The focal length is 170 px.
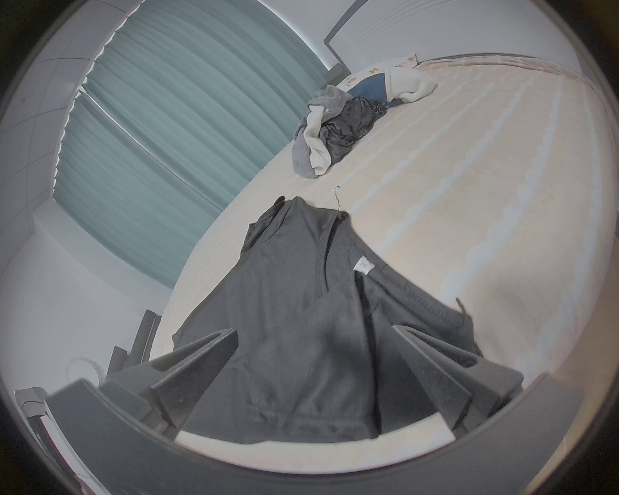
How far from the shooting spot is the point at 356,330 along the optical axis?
0.12 metres

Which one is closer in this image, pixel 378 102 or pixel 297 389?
pixel 297 389

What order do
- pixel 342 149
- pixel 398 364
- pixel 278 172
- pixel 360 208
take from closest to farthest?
pixel 398 364 < pixel 360 208 < pixel 342 149 < pixel 278 172

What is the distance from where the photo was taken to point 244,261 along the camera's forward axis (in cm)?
35.2

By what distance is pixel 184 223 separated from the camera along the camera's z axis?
1.56 m

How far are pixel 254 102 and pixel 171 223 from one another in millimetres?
1495

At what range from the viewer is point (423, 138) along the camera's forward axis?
7.95 inches

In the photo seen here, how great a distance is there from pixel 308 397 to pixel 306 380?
0.01 meters

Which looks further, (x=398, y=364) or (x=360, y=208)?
(x=360, y=208)

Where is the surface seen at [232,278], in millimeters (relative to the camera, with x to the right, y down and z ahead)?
(-170, 70, 349)

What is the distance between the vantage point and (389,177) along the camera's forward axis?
8.14 inches

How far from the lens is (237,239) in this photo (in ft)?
1.65

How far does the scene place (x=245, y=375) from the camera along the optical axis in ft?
0.54

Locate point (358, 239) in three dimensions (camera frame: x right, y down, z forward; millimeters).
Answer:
(55, -9, 181)

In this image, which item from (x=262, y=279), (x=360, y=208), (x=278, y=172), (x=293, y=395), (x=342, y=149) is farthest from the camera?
(x=278, y=172)

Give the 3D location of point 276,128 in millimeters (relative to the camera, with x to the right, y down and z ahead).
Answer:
(-294, -1067, 1297)

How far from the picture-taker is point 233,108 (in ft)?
3.60

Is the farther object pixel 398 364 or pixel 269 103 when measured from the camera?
pixel 269 103

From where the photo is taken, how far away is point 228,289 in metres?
0.33

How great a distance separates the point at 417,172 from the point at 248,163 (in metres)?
1.57

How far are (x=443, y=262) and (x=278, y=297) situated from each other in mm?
190

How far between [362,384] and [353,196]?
22.3 cm

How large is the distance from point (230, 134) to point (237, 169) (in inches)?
12.93
